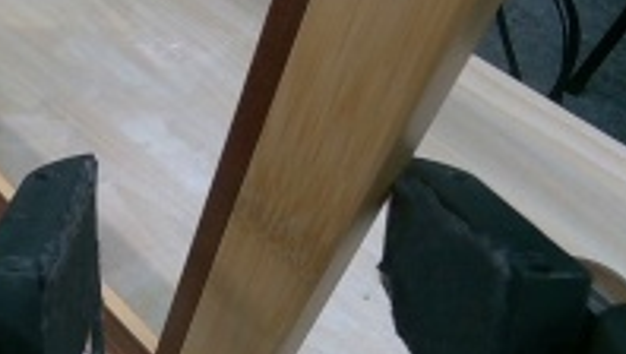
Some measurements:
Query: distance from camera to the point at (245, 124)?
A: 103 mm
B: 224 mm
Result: A
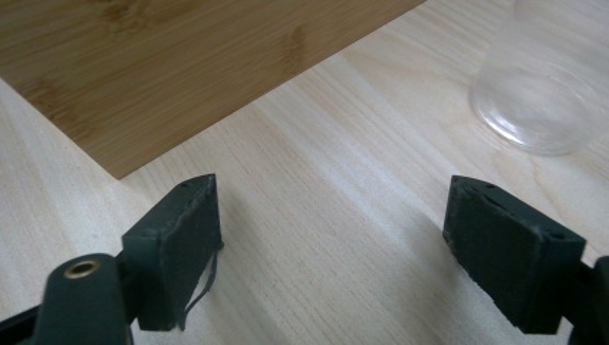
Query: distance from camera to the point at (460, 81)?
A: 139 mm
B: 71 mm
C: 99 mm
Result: A
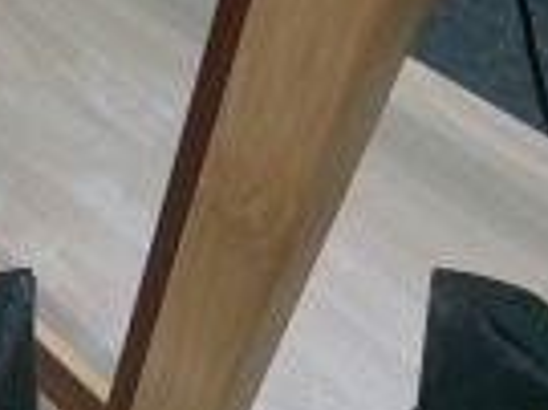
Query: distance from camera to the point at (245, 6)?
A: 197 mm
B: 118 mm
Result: B
